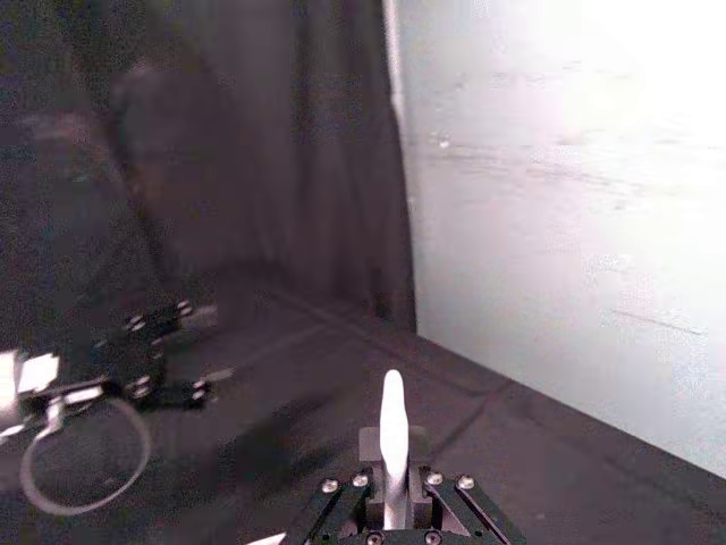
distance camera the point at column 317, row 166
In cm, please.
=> 86.1 centimetres
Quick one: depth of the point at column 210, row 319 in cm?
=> 42.9 centimetres
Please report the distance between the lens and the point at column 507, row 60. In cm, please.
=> 67.0 centimetres
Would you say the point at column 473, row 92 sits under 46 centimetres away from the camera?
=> no
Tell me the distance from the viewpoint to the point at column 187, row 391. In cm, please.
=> 35.1 centimetres
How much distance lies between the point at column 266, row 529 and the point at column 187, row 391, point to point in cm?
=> 12.5 centimetres
